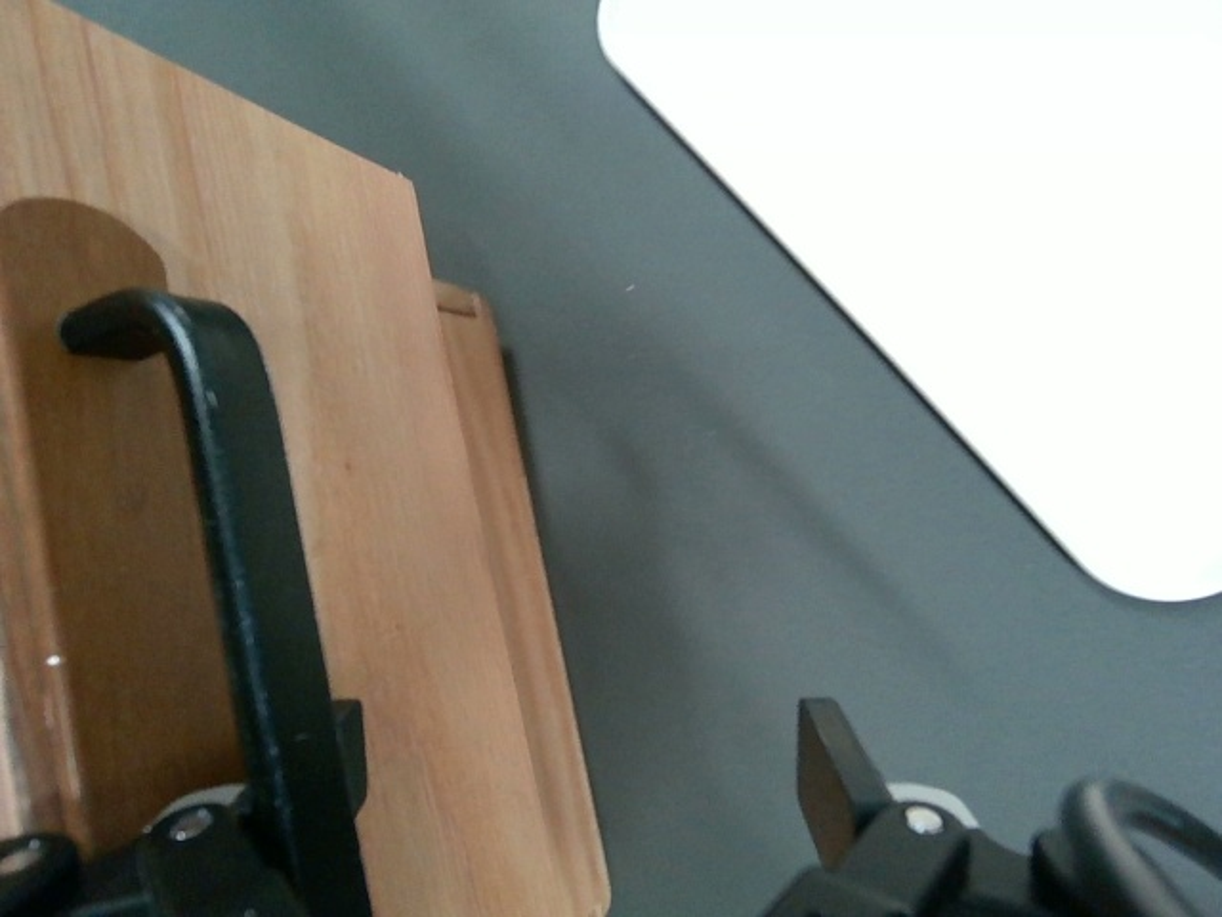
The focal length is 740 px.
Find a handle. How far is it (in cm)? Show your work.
Location: (302, 826)
Edges: (139, 289), (360, 859)
Size in the image = √((360 − 139)² + (859 − 289)²) = 611 px
True size ≈ 9.7 cm
Distance = focal length × true size ÷ size in the image = 740 × 9.7 ÷ 611 = 11.7 cm
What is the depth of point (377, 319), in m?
0.207
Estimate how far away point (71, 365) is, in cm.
12.6
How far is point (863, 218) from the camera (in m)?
0.325
